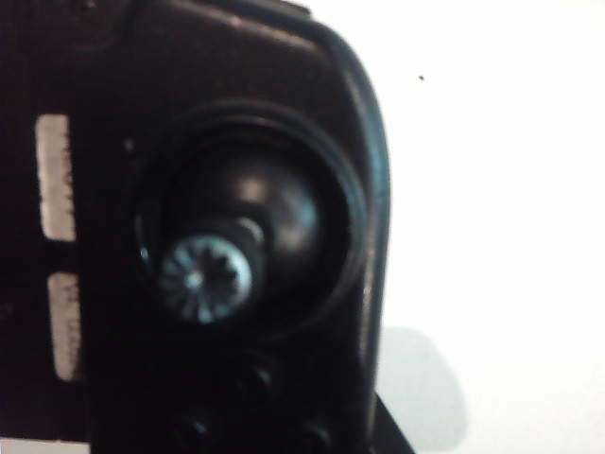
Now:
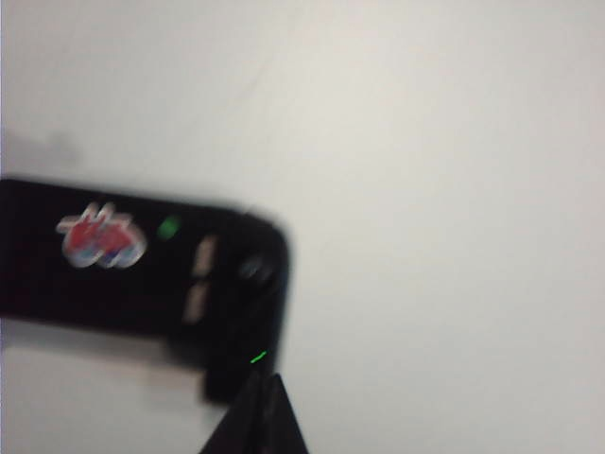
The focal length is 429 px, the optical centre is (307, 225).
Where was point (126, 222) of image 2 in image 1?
out of view
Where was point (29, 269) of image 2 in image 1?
out of view
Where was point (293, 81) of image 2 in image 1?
out of view
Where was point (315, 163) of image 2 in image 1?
out of view
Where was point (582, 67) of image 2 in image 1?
out of view
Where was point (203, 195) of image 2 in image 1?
out of view
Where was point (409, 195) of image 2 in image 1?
out of view
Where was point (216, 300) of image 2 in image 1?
[112, 355]
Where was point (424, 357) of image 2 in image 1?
out of view
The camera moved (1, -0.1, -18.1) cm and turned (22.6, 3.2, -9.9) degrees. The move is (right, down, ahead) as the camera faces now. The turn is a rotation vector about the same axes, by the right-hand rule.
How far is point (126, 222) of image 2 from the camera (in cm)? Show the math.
Same point in image 1: out of view, so can't triangulate
Depth ≈ 24.7 cm
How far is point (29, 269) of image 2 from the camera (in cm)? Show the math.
Same point in image 1: out of view, so can't triangulate
Depth ≈ 24.3 cm
